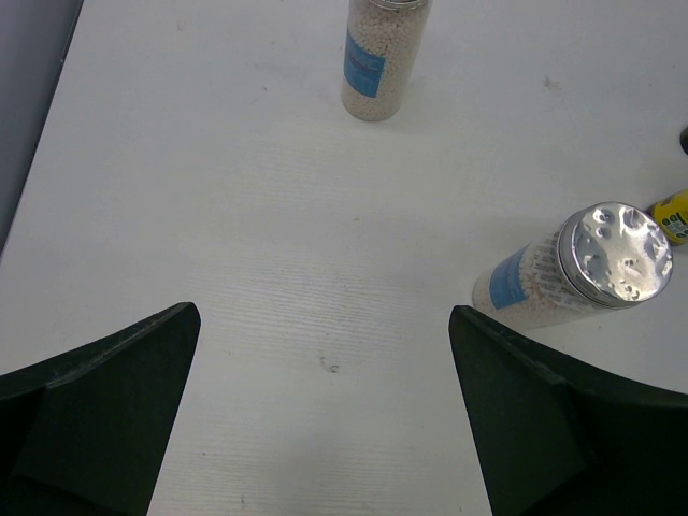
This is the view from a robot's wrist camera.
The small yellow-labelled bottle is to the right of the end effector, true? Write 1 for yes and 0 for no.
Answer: 1
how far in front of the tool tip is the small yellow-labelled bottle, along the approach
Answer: 180 mm
